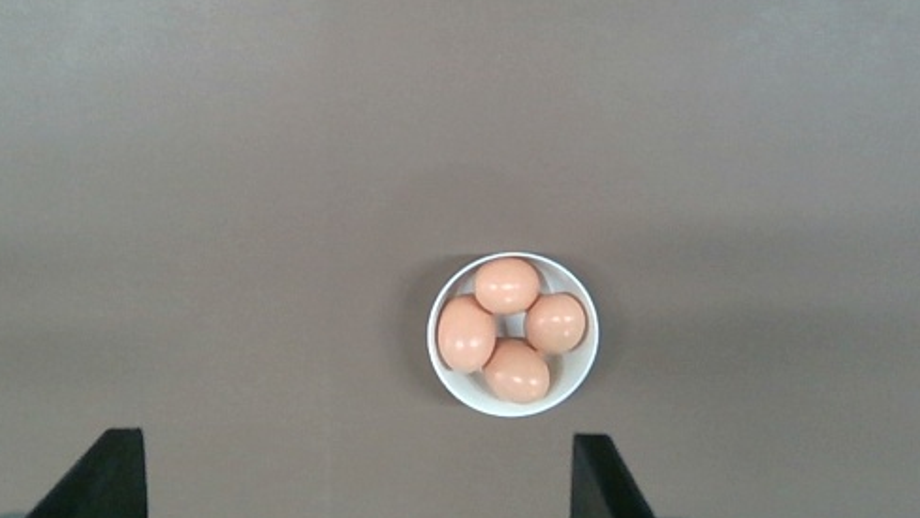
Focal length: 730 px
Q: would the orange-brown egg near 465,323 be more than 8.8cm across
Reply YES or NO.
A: NO
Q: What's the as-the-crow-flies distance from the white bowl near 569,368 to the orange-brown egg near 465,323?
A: 8.4cm
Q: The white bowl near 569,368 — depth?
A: 51.9cm
